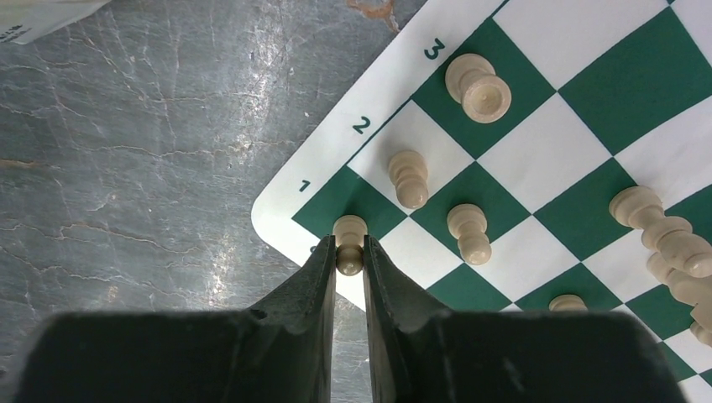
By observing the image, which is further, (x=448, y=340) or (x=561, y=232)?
(x=561, y=232)

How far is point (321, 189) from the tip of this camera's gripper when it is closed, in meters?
0.03

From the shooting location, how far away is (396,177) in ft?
0.46

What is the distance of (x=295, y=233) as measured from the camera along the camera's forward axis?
170mm

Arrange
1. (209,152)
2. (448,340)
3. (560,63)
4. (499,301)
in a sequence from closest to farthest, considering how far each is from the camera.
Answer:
1. (448,340)
2. (560,63)
3. (209,152)
4. (499,301)

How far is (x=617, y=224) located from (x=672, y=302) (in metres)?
0.06

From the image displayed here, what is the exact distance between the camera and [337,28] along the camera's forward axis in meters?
0.13

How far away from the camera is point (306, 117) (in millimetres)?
143

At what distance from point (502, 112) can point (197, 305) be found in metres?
0.18

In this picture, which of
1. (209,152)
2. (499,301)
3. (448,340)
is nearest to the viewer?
(448,340)

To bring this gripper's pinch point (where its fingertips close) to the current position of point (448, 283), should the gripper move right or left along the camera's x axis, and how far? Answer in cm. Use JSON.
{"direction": "right", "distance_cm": 4.8}

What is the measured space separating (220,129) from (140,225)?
2.79 inches

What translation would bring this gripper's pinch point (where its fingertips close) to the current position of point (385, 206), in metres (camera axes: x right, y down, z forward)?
(0.016, -0.016, 0.009)

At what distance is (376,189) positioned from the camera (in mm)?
155

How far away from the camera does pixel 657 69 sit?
122mm

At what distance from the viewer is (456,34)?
0.12 meters

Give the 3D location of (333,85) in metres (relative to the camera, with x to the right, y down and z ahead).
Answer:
(-0.008, -0.044, 0.136)

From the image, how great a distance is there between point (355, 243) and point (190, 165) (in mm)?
80

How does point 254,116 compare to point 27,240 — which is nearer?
point 254,116

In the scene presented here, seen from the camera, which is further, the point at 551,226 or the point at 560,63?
the point at 551,226

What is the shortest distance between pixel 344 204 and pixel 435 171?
0.136ft

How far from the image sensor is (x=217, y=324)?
33 mm

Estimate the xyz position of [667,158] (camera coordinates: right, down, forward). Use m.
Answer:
(0.120, -0.017, 0.138)

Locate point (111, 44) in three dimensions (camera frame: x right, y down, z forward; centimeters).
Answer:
(-9.1, -5.9, 13.5)

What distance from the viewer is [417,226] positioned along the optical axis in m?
0.16

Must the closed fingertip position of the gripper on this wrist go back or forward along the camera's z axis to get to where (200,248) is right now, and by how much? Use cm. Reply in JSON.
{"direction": "forward", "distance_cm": 3.2}

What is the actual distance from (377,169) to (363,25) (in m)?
0.05
